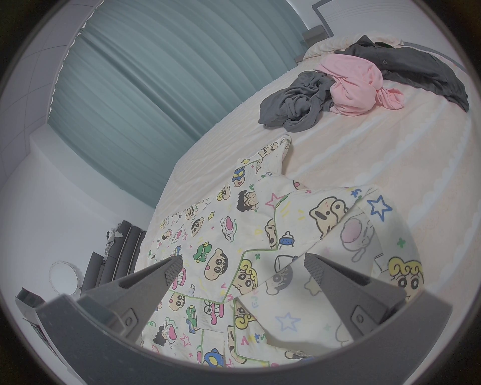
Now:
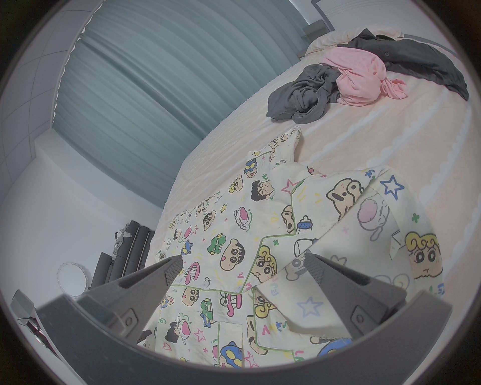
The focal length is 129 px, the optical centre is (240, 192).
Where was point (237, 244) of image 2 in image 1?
[221, 254]
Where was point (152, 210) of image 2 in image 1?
[144, 211]
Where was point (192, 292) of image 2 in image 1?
[179, 297]
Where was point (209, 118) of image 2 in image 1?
[204, 120]
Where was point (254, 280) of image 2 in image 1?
[235, 292]
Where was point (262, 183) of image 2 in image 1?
[249, 193]
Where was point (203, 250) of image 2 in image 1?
[189, 256]
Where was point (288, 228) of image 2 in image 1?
[270, 243]
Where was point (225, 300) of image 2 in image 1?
[208, 308]
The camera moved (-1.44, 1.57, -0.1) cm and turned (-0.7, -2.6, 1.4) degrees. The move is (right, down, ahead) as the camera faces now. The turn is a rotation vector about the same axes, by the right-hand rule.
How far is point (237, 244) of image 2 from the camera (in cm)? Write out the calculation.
Match in image 1: (221, 254)
Lens distortion: small
Without the rotation = (221, 254) rotated by (0.7, 2.6, -1.4) degrees = (229, 252)
Disparity in x = 229 - 237 = -8 px, too small to triangulate
Estimated depth ~ 21.1 cm
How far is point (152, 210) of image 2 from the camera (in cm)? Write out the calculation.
Match in image 1: (144, 211)
Lens distortion: too large to triangulate
Estimated depth ~ 204.5 cm
